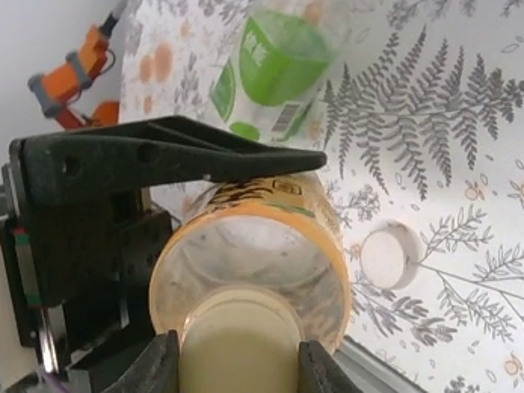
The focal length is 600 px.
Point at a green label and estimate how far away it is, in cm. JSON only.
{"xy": [284, 55], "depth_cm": 38.3}
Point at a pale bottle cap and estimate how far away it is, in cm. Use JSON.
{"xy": [239, 357], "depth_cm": 13.8}
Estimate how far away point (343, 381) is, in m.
0.11
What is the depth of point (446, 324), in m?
0.36
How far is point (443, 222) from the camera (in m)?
0.35
